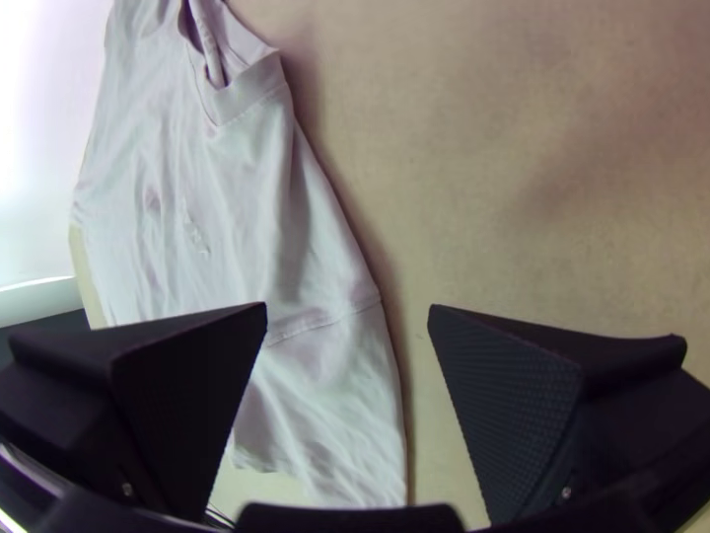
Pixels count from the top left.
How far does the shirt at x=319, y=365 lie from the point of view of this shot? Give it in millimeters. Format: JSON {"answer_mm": 201}
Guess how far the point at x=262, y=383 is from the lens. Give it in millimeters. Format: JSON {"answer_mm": 242}
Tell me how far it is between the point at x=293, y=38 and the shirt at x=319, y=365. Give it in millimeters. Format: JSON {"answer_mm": 196}
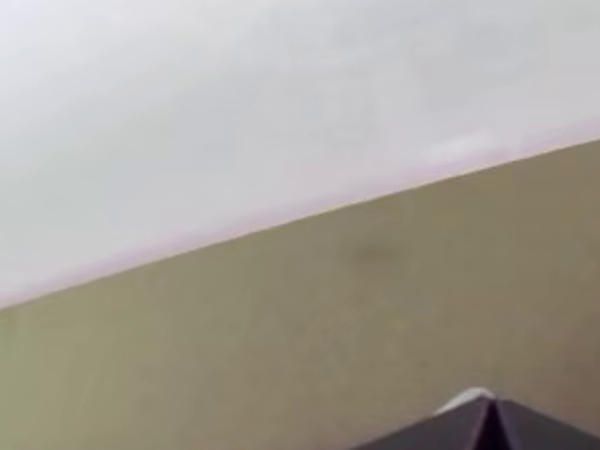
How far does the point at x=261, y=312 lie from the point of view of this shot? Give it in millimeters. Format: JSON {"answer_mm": 429}
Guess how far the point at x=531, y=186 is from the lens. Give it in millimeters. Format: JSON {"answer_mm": 408}
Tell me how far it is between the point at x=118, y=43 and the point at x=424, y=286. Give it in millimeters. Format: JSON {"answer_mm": 223}
